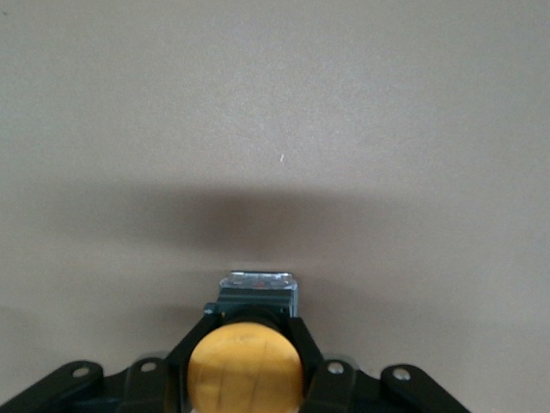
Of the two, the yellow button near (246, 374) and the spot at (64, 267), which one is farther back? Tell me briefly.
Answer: That's the spot at (64, 267).
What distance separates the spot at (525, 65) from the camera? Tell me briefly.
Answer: It's about 18.5 cm away.
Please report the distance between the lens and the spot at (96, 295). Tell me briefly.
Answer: I'd estimate 19.9 cm.
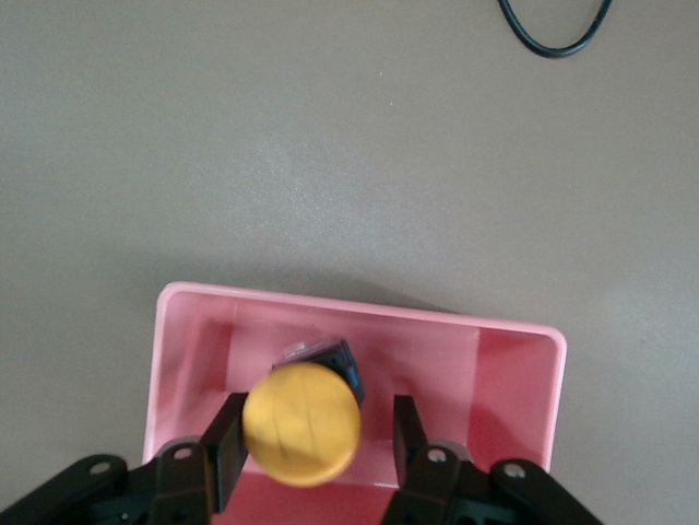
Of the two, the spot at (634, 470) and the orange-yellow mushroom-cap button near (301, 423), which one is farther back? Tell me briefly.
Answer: That's the spot at (634, 470).
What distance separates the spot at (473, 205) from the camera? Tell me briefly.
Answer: It's about 21.8 cm away.
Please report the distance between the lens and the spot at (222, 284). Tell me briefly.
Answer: I'd estimate 21.7 cm.
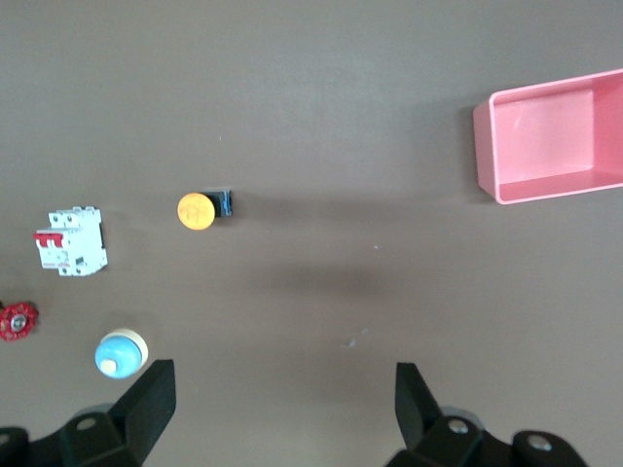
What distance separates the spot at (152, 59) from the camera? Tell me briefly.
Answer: It's about 43.2 cm away.
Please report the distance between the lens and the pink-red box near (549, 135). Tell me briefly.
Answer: I'd estimate 42.3 cm.
